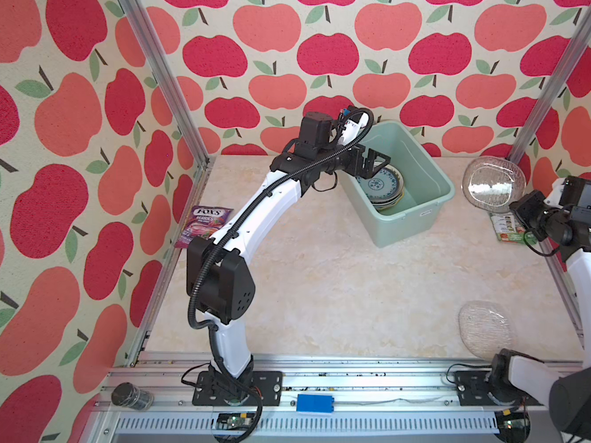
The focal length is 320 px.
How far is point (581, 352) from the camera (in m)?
0.807
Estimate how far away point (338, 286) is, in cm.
92.0
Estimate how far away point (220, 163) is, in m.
1.237
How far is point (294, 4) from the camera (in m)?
0.871
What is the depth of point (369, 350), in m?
0.810
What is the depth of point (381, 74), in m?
1.023
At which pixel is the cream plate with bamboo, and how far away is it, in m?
(396, 201), 1.073 m
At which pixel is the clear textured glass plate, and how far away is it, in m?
(469, 321), 0.854 m
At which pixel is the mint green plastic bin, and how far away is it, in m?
(427, 185), 0.987 m
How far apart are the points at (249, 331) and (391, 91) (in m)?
0.833
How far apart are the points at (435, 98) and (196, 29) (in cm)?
75.5
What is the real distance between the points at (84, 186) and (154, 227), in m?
0.254
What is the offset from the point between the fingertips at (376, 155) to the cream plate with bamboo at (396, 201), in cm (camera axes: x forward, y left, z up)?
27.3, -9.6, -12.5
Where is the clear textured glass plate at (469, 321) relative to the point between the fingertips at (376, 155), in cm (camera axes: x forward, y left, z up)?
5.4, -25.2, -43.1
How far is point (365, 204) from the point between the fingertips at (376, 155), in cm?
14.5
